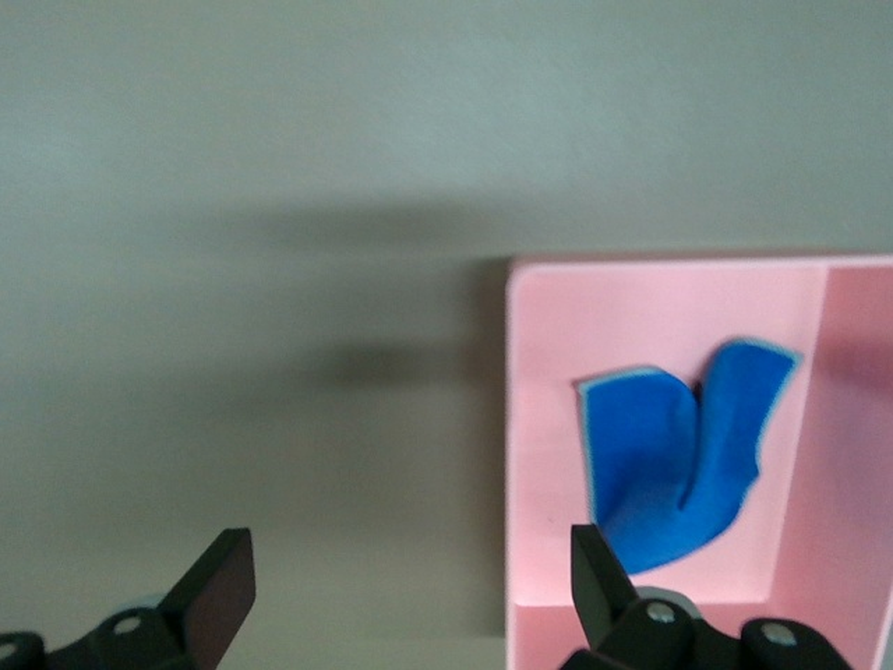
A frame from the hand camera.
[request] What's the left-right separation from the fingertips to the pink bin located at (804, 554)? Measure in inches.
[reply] Roughly 11.3 inches to the right for the pink bin.
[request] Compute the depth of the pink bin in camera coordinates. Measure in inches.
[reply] Maybe 16.3 inches.
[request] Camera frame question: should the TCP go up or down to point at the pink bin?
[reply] Down in the wrist-cam view.
